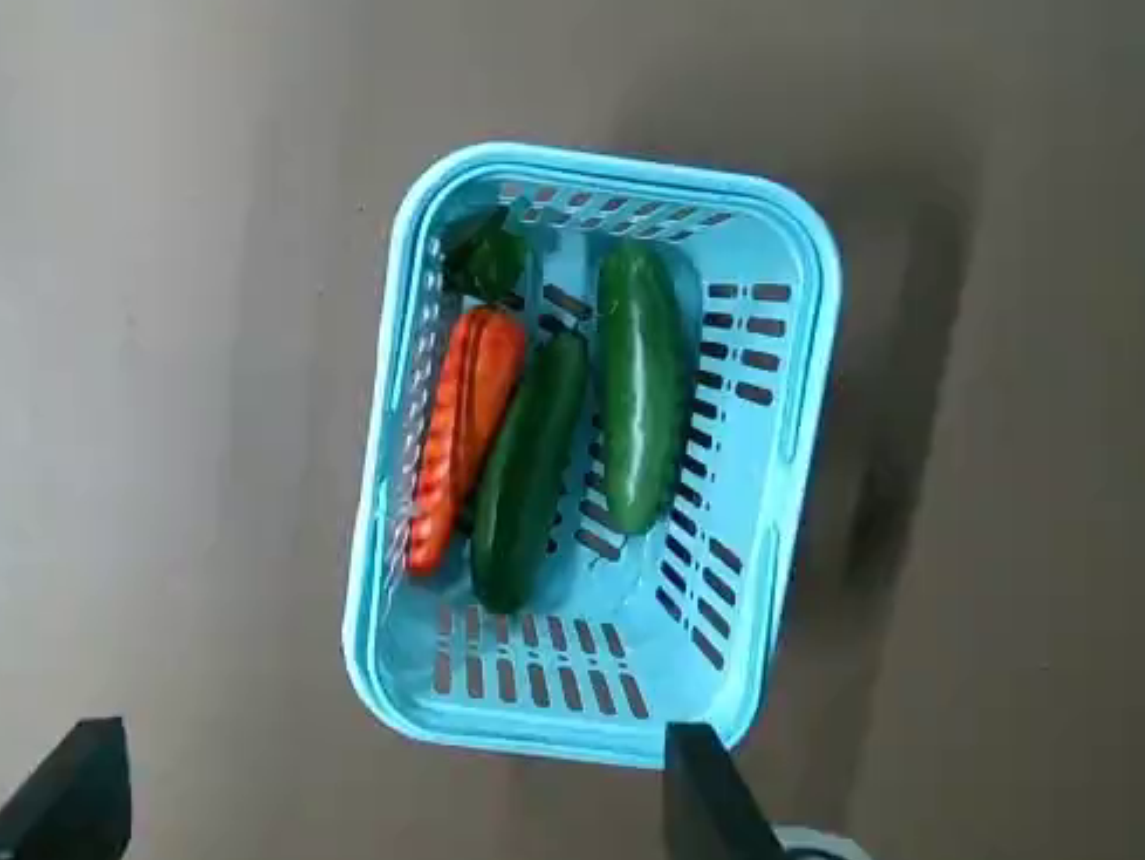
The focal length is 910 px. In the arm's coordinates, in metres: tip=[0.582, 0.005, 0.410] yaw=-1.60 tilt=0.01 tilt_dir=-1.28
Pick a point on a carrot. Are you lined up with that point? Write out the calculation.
Carrot: at (483, 359)
Going straight down, the gripper lands at: (436, 433)
Gap right in the image ≈ 0.028 m
Gap up in the image ≈ 0.043 m
Image right, in the arm's axes = (cos(yaw), sin(yaw)) = (cos(-1.60), sin(-1.60)) = (-0.029, -1.000)
Image up, in the arm's axes = (-sin(yaw), cos(yaw)) = (1.000, -0.029)
Move = gap right * image right + gap up * image up = 0.028 * (-0.029, -1.000) + 0.043 * (1.000, -0.029) = (0.042, -0.029) m
New position = tip + move = (0.582, 0.005) + (0.042, -0.029) = (0.624, -0.024) m
Distance to move = sqrt(0.042^2 + (-0.029)^2) = 0.051 m
Lined up (within 0.02 m)? 0.051 >= 0.02, so no
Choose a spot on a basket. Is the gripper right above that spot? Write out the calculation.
Basket: at (645, 631)
Going straight down, the gripper lands at: (436, 433)
Gap right in the image ≈ 0.121 m
Gap up in the image ≈ -0.118 m
Image right, in the arm's axes = (cos(yaw), sin(yaw)) = (cos(-1.60), sin(-1.60)) = (-0.029, -1.000)
Image up, in the arm's axes = (-sin(yaw), cos(yaw)) = (1.000, -0.029)
Move = gap right * image right + gap up * image up = 0.121 * (-0.029, -1.000) + (-0.118) * (1.000, -0.029) = (-0.122, -0.118) m
New position = tip + move = (0.582, 0.005) + (-0.122, -0.118) = (0.460, -0.113) m
Distance to move = sqrt((-0.122)^2 + (-0.118)^2) = 0.170 m
Lined up (within 0.02 m)? 0.170 >= 0.02, so no
